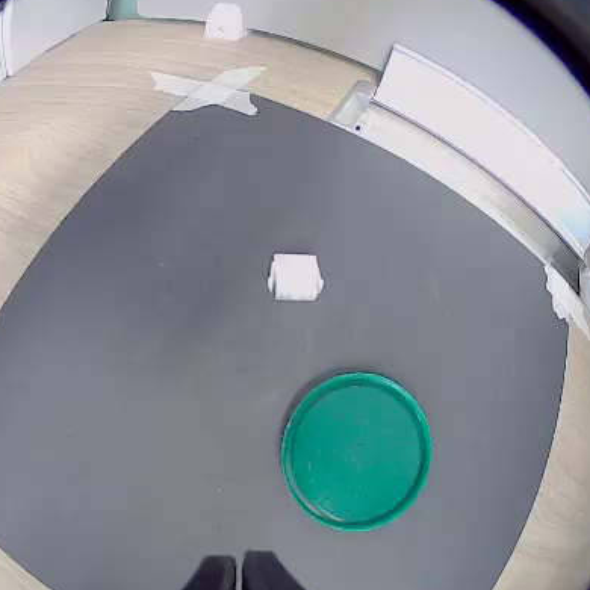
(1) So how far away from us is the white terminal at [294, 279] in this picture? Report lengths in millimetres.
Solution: approximately 238 millimetres
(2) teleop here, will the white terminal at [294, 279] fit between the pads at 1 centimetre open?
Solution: nope
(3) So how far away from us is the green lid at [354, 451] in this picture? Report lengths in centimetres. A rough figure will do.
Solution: approximately 22 centimetres
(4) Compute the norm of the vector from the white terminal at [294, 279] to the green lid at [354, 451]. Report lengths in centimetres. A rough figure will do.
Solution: approximately 10 centimetres
